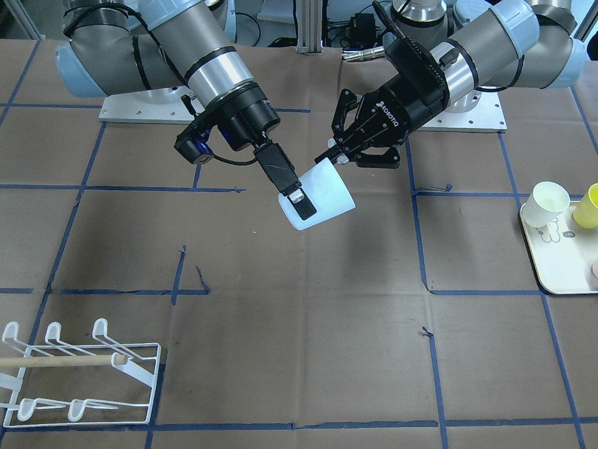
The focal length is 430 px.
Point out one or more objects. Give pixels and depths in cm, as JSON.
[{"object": "white wire cup rack", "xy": [106, 381], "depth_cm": 75.2}]
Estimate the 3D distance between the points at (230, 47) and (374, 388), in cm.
59.3
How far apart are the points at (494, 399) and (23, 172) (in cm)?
107.9
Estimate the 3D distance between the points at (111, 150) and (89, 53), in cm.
46.2
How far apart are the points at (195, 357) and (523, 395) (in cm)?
59.2
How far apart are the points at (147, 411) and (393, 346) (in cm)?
43.9
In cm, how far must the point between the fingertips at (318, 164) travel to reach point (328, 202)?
6.3
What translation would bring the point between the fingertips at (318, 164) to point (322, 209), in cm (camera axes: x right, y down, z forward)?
0.6, 6.1, -2.8
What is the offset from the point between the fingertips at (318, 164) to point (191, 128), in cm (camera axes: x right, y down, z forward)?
-15.5, -3.7, -5.3
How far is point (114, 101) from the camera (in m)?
1.056
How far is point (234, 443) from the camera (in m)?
0.716
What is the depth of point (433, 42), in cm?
94.2
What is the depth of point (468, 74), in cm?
55.3
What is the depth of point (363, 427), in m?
0.740
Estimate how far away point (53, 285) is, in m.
0.834
